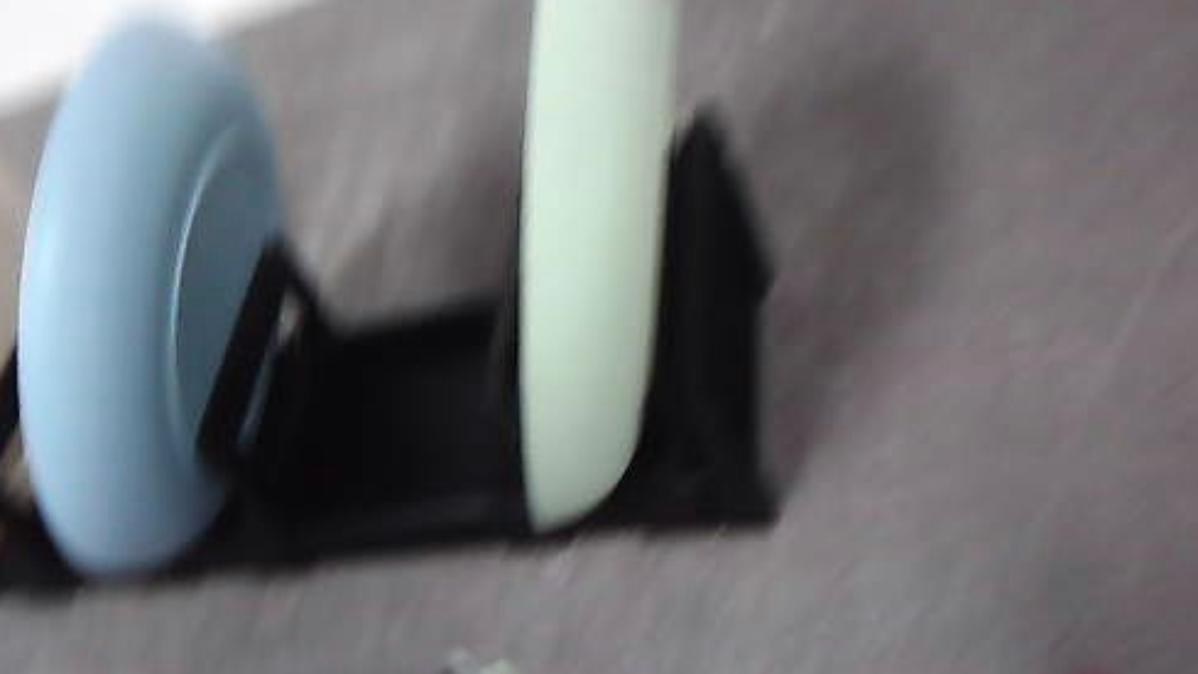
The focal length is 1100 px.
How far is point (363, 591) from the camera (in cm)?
41.0
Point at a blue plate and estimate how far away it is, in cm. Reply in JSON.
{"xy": [158, 199], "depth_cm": 31.6}
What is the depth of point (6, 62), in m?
0.833
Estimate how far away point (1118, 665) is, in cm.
28.5
